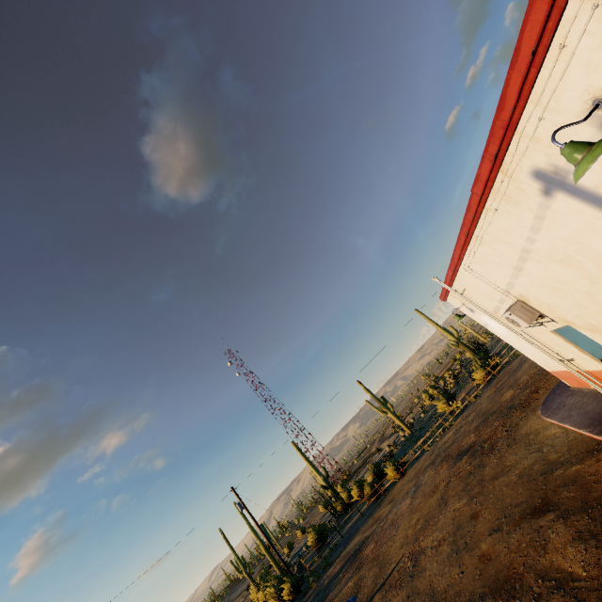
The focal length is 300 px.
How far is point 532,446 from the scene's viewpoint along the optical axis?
9.43m

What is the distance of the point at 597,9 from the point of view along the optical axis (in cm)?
228

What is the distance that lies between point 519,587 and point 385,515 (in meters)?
14.7

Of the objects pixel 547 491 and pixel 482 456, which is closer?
pixel 547 491

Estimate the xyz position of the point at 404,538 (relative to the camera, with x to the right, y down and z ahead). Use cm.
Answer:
(432, 987, 1251)

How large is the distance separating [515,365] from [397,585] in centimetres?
1544

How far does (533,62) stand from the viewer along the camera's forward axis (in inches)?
111

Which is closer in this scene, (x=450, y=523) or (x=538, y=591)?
(x=538, y=591)

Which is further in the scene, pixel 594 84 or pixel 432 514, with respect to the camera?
pixel 432 514

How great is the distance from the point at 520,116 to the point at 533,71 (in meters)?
0.56

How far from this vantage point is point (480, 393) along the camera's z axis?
72.7 feet

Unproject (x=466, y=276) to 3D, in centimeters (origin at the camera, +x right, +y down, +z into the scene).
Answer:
(466, -70, 849)

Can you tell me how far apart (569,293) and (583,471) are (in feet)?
14.1

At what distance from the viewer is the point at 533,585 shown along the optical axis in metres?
5.55

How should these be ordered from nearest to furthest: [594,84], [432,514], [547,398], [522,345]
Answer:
[594,84] < [522,345] < [547,398] < [432,514]

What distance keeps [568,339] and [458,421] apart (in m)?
16.5

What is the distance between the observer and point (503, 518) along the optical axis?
7.82 metres

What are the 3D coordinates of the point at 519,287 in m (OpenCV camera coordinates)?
(4.96, -0.31, 6.82)

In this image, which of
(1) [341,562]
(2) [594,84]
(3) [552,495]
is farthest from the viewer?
(1) [341,562]

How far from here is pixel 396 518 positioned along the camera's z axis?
15.7 meters

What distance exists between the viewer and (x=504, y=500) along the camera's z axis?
331 inches

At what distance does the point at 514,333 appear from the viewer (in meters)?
9.28

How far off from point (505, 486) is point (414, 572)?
4125 mm
